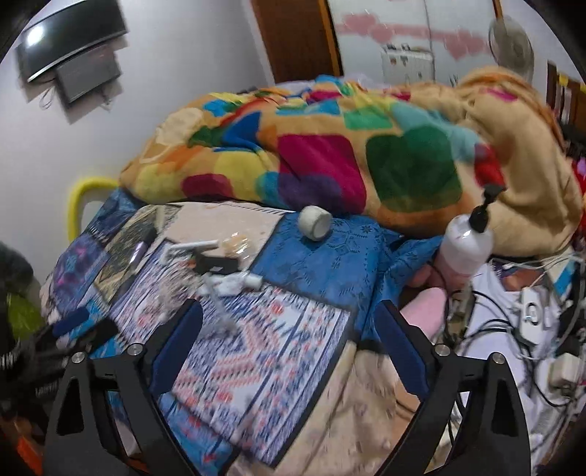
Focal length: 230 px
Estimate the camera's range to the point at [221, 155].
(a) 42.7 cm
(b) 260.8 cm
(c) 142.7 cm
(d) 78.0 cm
(a) 42.7 cm
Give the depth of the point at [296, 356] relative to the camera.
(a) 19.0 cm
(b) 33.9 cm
(a) 19.0 cm
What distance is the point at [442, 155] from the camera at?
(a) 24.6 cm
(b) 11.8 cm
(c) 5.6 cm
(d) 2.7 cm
(a) 24.6 cm
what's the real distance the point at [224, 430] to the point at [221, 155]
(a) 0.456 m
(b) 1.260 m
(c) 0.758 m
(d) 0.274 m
(a) 0.456 m
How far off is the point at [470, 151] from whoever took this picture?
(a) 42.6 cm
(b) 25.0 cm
(b) 25.0 cm
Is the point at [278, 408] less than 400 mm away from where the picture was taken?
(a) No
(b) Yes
(b) Yes
